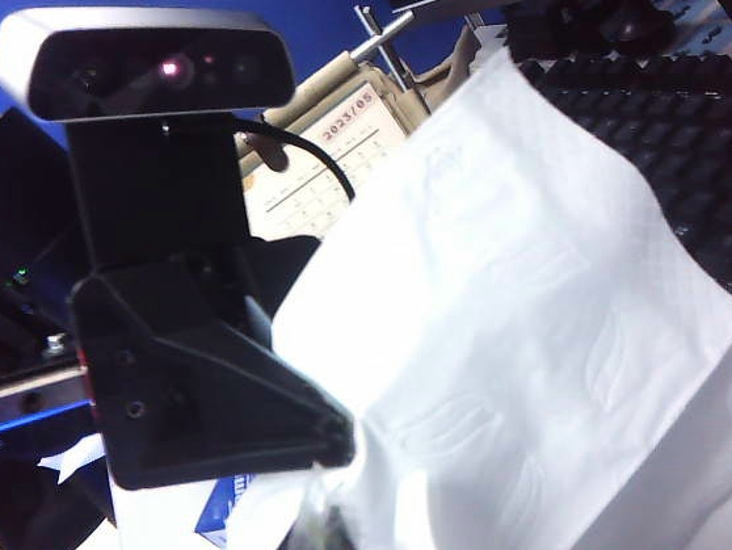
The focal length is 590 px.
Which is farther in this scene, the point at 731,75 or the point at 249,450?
the point at 731,75

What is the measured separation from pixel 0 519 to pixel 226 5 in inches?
39.21

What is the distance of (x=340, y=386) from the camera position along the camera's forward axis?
0.132 meters

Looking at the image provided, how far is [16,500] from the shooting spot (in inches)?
43.65

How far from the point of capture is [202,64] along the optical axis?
0.160 m

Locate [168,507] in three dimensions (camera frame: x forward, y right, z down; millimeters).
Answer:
(424, -139, 164)

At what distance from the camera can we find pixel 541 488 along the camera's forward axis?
13.2cm

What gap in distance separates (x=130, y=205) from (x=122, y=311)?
4.0 cm

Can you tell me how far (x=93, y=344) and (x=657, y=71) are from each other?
0.345 meters

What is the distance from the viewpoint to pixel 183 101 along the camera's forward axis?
161 millimetres

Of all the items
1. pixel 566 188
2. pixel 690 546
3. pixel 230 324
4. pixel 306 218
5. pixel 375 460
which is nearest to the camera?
pixel 375 460

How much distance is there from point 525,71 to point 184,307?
0.390m

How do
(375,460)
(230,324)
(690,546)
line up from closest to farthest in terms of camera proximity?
1. (375,460)
2. (230,324)
3. (690,546)

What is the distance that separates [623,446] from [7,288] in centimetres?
20.9

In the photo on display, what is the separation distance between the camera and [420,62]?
640 mm

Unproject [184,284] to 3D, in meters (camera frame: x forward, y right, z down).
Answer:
(0.162, -0.049, 0.002)

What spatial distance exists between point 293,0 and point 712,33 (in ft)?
1.265

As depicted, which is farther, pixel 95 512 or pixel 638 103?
pixel 95 512

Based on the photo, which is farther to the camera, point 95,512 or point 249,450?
point 95,512

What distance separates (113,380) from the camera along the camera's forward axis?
0.155 meters

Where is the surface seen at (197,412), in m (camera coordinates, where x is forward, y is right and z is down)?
(0.157, -0.044, 0.036)

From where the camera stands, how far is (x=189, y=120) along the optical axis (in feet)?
0.580

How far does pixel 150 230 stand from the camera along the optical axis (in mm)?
181
